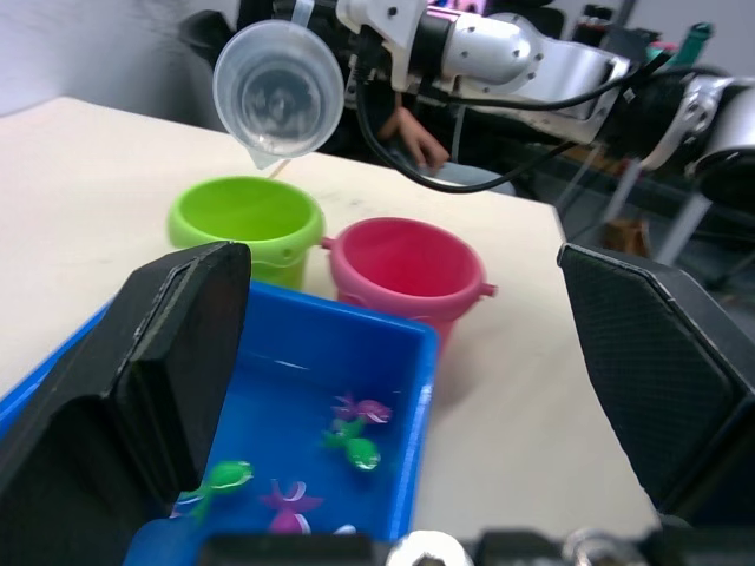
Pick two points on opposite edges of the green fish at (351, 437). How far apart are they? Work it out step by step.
Actual span ≈ 3.3 cm
Endpoints: (334, 425), (379, 458)
Apparent span = √((379 − 334)² + (458 − 425)²) = 56 px
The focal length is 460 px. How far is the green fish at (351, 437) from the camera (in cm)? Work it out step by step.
Depth = focal length × actual span ÷ apparent span = 460 × 3.3 ÷ 56 = 27.1 cm
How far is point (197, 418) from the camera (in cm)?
6.8
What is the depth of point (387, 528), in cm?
13.8
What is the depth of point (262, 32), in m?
0.266
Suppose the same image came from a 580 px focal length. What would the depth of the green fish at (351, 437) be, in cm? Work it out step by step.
Depth = focal length × actual span ÷ apparent span = 580 × 3.3 ÷ 56 = 34.2 cm
